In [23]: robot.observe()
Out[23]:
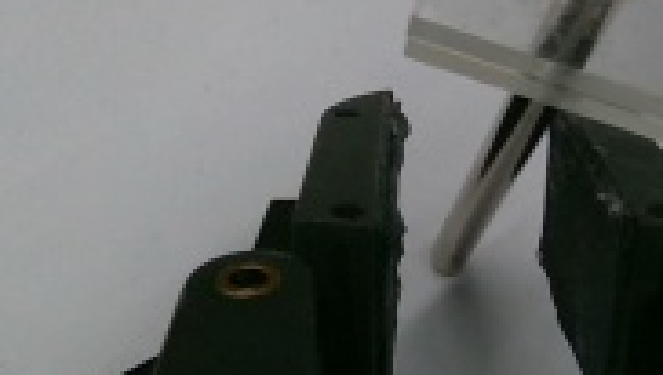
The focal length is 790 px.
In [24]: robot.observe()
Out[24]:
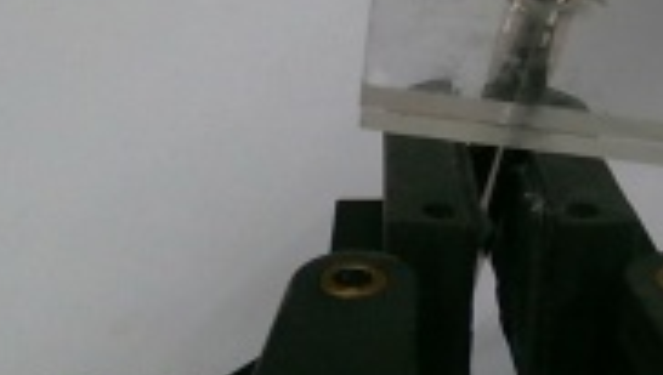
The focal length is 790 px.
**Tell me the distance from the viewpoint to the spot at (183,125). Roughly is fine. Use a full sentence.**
Along the camera's viewing axis, the spot at (183,125) is 7 in out.

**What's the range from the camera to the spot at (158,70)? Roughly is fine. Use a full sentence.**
The scene depth at the spot at (158,70) is 7 in.

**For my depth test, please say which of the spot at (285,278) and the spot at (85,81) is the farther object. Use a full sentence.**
Between the spot at (285,278) and the spot at (85,81), the one lying at greater depth is the spot at (85,81).

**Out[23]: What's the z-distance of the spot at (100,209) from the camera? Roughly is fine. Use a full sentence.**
The camera is separated from the spot at (100,209) by 6 in.

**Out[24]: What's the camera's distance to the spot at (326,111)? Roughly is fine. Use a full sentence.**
In camera coordinates, the spot at (326,111) has a depth of 6 in.

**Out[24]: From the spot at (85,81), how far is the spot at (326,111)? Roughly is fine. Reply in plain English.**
Straight-line distance, the spot at (85,81) to the spot at (326,111): 2 in.

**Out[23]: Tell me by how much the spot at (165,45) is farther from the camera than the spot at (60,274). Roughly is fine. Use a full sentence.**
How much farther the spot at (165,45) is than the spot at (60,274) from the camera: 1 in.

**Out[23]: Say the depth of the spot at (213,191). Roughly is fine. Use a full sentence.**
From the lens, the spot at (213,191) is about 6 in away.

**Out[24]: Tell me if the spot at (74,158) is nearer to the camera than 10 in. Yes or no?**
Yes.

